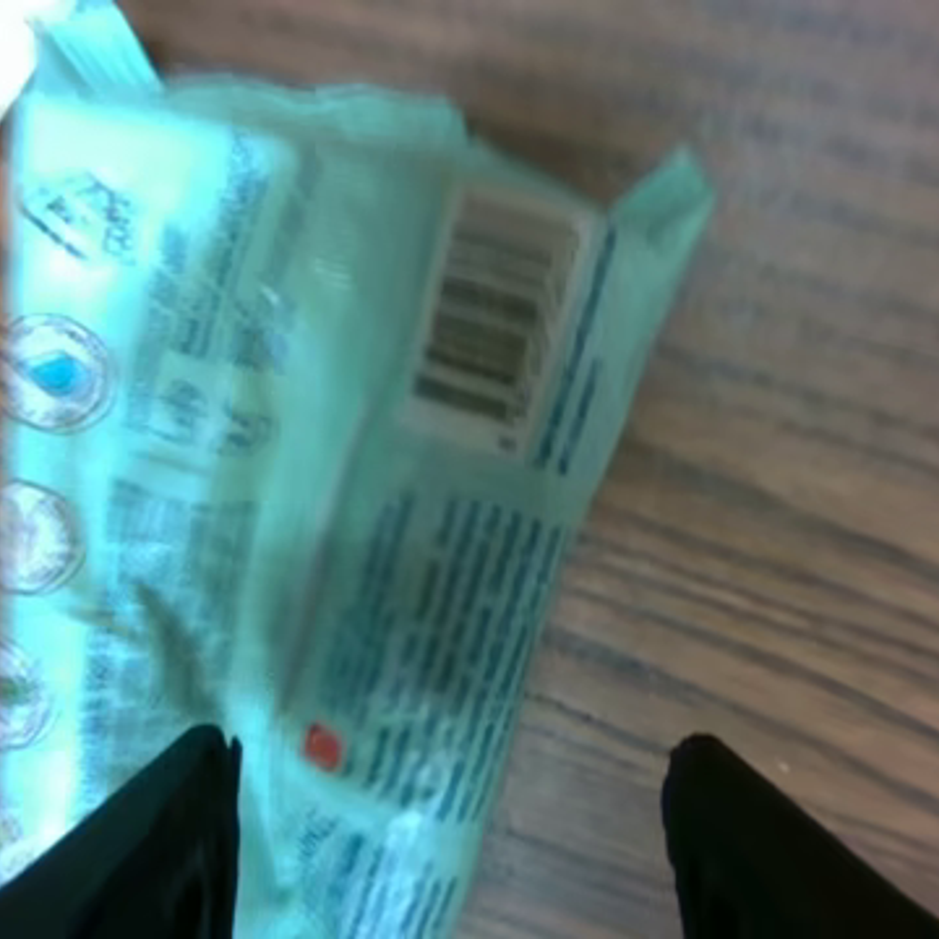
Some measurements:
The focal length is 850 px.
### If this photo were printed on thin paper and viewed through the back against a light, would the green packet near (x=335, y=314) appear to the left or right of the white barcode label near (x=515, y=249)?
right

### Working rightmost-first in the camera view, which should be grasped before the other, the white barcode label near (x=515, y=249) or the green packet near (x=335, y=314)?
the white barcode label

